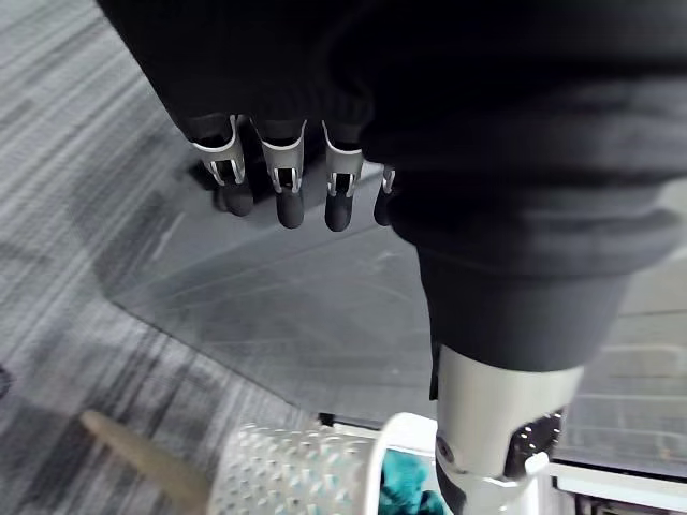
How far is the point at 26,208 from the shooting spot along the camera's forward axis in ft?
1.551

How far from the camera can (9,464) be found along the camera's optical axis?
40.7cm

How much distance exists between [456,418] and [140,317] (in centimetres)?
60.9

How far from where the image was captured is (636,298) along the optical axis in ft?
0.717

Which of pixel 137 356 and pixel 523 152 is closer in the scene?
pixel 523 152

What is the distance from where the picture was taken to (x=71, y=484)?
0.449 metres

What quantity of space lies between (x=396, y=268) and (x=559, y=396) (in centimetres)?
18.8

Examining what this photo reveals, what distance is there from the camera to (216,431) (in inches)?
24.65

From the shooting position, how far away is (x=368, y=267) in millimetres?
268

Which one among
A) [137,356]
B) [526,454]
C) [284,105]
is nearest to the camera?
[284,105]

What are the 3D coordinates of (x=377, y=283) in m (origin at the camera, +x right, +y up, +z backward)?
(0.022, -0.015, -0.284)

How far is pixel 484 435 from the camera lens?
0.093 metres

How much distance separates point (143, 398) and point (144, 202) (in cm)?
34.4

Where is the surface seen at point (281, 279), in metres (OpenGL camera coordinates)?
(-0.072, -0.013, -0.332)

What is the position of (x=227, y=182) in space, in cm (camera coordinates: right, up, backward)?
(-5.8, 3.9, -15.0)

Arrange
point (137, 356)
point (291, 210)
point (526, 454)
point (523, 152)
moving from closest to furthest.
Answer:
point (523, 152) < point (526, 454) < point (291, 210) < point (137, 356)

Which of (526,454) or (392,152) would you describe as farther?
(526,454)

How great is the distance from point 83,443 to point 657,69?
66.7 centimetres

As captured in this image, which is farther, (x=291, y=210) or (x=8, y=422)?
(x=8, y=422)

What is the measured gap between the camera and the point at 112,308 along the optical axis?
0.531 m

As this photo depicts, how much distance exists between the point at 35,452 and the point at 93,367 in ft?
0.397

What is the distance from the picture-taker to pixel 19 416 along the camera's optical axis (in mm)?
425

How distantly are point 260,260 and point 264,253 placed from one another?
0.015 metres
